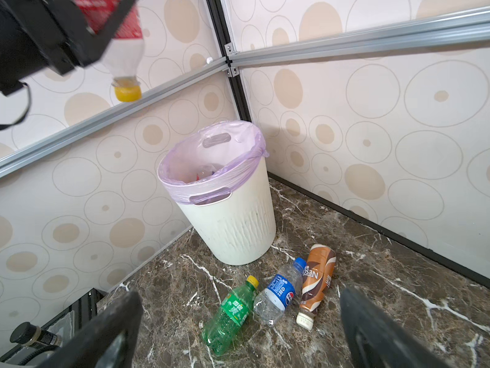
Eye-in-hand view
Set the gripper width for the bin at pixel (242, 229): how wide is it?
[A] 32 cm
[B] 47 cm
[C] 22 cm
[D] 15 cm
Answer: C
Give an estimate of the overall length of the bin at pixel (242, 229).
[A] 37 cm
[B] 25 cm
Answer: A
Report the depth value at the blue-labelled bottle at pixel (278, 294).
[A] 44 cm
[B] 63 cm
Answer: A
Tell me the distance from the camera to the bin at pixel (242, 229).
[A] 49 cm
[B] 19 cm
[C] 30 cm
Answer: A
